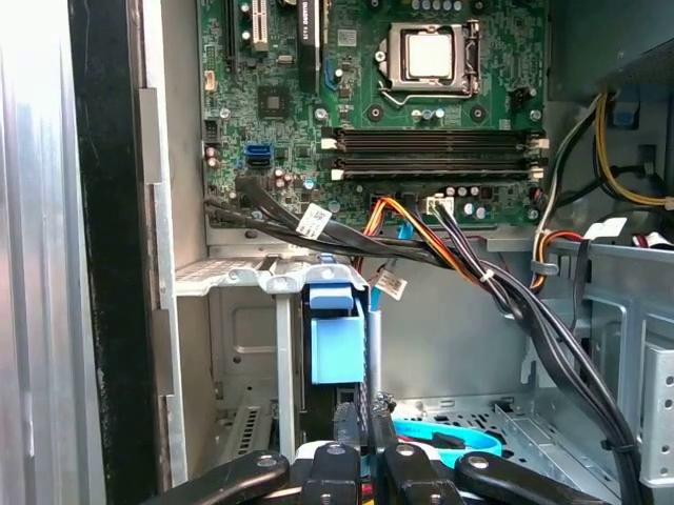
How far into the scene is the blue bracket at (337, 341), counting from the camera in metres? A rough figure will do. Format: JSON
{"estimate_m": 0.16}
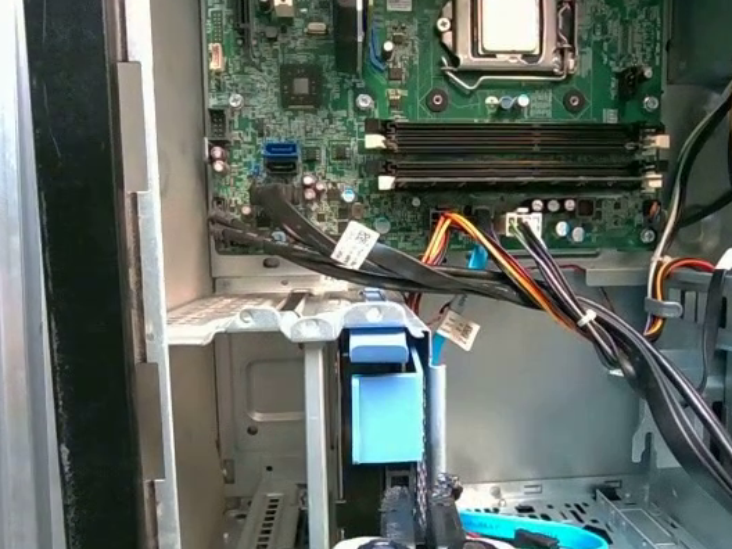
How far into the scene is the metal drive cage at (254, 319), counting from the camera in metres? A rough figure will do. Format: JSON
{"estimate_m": 0.15}
